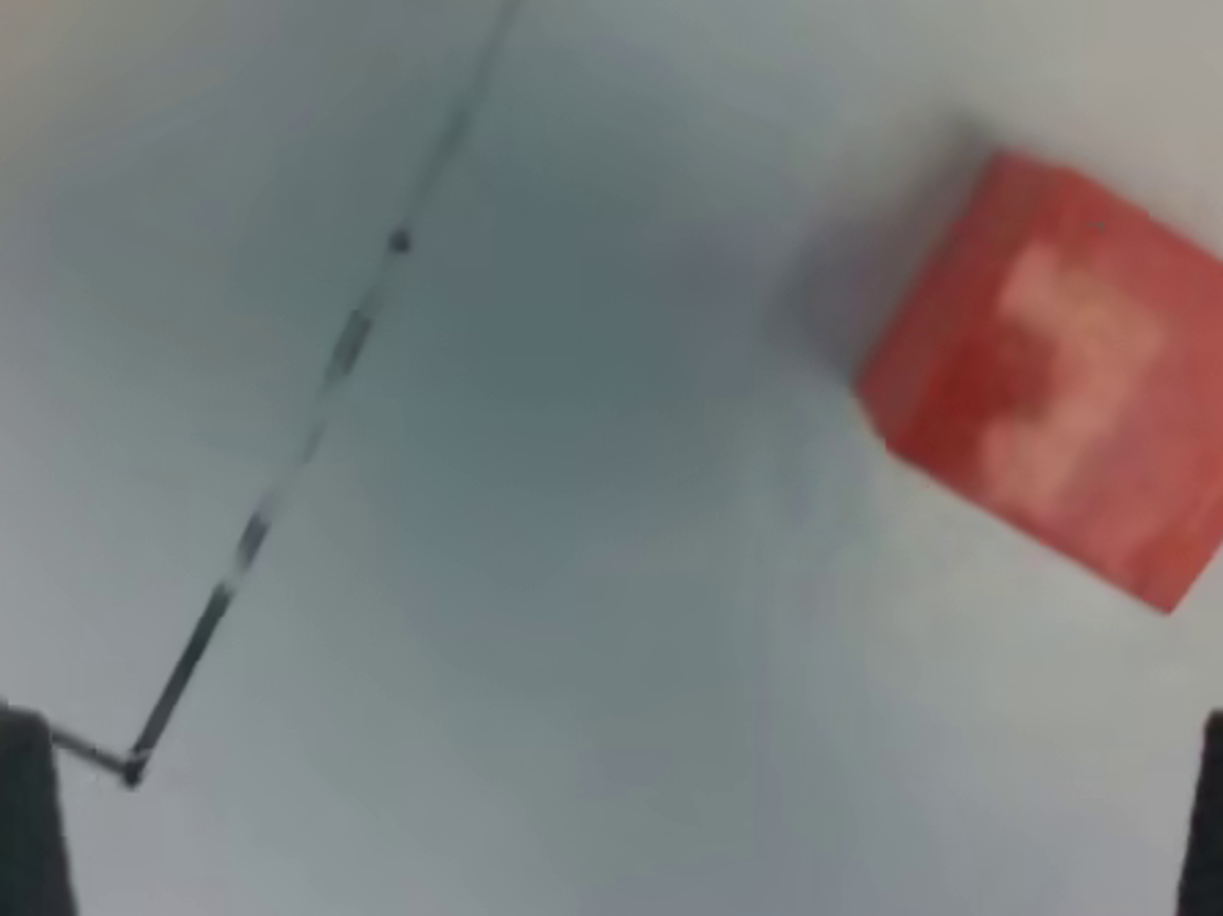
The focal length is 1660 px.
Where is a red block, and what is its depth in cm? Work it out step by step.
Position in the image: (1092, 379)
Endpoints: (1012, 522), (1185, 239)
Apparent size = √((1185 − 1012)² + (522 − 239)²) = 332 px
True size ≈ 4.0 cm
Distance = focal length × true size ÷ apparent size = 1660 × 4.0 ÷ 332 = 20.0 cm
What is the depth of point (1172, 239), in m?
0.201
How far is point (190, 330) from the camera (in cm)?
24.4
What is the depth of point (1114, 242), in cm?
20.1
